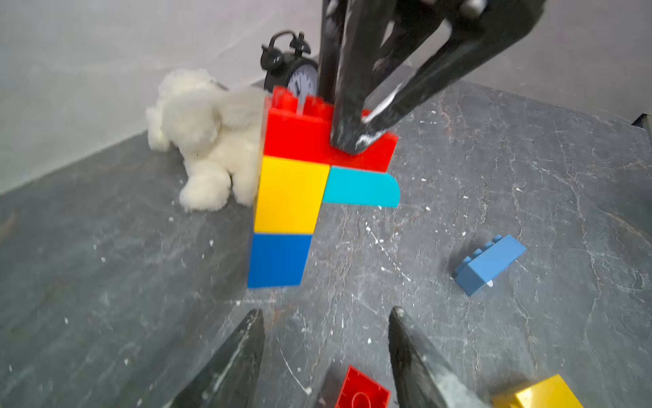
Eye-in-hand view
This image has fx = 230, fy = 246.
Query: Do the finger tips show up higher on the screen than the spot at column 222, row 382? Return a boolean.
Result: True.
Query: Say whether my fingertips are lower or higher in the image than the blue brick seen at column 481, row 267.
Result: Lower.
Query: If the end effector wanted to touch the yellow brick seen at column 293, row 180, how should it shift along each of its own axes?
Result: 1.5 cm to the left, then 4.7 cm up, then 3.2 cm forward.
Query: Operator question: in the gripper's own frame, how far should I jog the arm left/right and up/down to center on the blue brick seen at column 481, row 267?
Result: 14.2 cm to the right, then 6.1 cm down.
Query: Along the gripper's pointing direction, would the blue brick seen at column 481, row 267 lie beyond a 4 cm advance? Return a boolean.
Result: True
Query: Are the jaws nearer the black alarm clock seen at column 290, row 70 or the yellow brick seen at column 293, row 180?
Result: The yellow brick.
